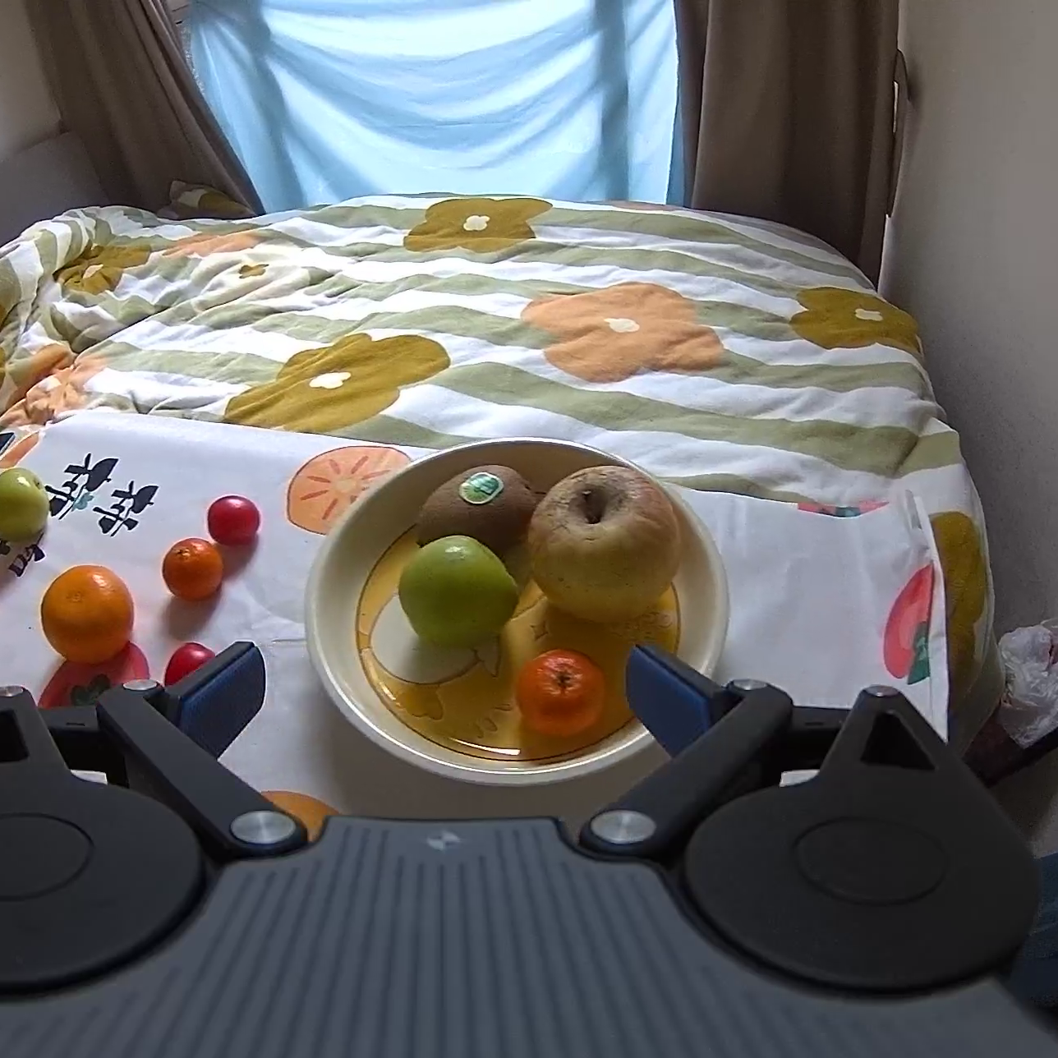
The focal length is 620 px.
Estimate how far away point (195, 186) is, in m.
1.575
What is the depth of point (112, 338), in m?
1.050
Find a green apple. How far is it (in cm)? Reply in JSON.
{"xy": [457, 591], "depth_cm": 26.4}
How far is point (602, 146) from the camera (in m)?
1.308
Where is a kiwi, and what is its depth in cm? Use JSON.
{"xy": [489, 502], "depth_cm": 30.8}
